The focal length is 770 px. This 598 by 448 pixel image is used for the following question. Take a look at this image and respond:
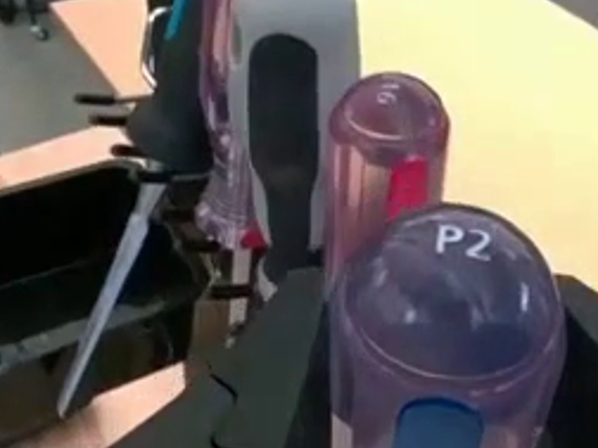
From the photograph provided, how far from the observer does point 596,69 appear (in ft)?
3.661

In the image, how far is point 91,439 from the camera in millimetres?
635

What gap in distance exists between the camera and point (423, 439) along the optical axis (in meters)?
0.087

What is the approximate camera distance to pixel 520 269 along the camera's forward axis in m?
0.086

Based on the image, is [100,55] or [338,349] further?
[100,55]

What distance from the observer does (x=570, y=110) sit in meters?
1.027

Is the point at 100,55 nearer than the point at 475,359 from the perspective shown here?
No

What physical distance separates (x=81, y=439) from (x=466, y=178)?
51.0 cm

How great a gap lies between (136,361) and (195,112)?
0.162 meters

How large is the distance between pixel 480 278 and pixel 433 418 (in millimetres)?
16

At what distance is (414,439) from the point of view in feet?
0.288

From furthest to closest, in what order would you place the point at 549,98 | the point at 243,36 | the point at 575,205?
the point at 549,98 > the point at 575,205 > the point at 243,36

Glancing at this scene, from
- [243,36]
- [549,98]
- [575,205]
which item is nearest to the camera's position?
[243,36]

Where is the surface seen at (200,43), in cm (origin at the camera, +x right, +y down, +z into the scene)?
(-2.7, -5.0, 21.5)

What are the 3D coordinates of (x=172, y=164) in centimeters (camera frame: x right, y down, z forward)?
(-3.8, -1.9, 24.2)

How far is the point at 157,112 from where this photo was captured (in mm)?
241

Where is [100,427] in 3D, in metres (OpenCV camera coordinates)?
(-0.157, 0.163, 0.644)

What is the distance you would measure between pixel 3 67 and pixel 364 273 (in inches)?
105.06

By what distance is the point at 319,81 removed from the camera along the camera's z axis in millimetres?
176

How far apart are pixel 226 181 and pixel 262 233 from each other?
21mm

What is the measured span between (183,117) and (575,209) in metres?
0.730

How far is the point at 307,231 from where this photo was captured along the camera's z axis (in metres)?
0.203

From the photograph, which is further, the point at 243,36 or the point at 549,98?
the point at 549,98
